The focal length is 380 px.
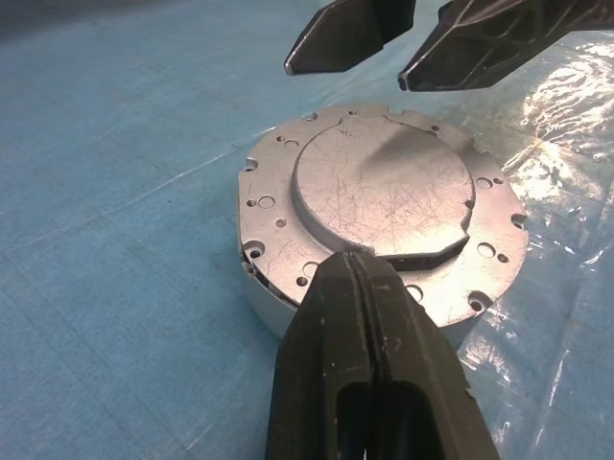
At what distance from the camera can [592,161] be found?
0.707ft

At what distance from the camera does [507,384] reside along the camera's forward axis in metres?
0.124

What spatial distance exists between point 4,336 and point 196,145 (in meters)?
0.127

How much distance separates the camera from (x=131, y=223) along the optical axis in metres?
0.170

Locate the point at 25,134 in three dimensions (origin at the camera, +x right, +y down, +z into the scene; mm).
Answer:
(-167, -58, 218)

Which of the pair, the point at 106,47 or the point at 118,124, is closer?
the point at 118,124

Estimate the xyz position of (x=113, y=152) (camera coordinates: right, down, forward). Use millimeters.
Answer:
(-108, -44, 207)

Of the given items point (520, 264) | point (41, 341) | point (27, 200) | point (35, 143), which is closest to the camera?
point (520, 264)

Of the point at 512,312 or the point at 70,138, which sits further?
the point at 70,138

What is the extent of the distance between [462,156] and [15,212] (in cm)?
19.6

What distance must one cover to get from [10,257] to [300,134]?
0.132 meters

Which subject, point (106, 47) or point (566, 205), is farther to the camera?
point (106, 47)

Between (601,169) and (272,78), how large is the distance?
21.6 centimetres

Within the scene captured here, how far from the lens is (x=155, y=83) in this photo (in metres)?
0.266

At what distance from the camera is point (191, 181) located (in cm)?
19.0

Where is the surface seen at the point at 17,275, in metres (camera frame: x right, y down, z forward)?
(-0.117, 0.017, 0.149)

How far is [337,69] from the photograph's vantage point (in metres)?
0.162

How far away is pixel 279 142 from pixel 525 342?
115 millimetres

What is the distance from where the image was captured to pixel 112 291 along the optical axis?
0.473 feet

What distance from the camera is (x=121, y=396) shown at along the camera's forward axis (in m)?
0.118

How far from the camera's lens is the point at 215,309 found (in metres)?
0.140

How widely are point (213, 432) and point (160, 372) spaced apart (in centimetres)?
2.7

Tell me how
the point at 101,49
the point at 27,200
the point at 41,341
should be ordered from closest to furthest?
the point at 41,341, the point at 27,200, the point at 101,49
